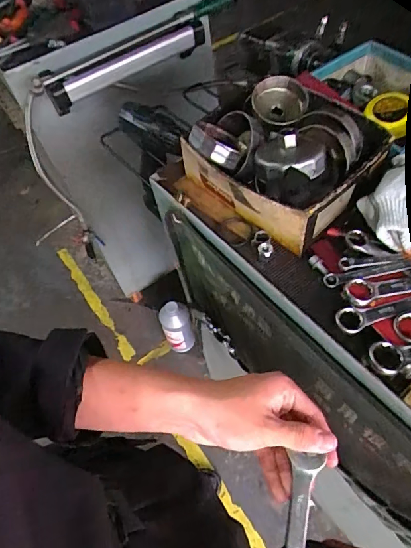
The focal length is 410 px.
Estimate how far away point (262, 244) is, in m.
0.497
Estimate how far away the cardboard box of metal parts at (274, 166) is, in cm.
52.3
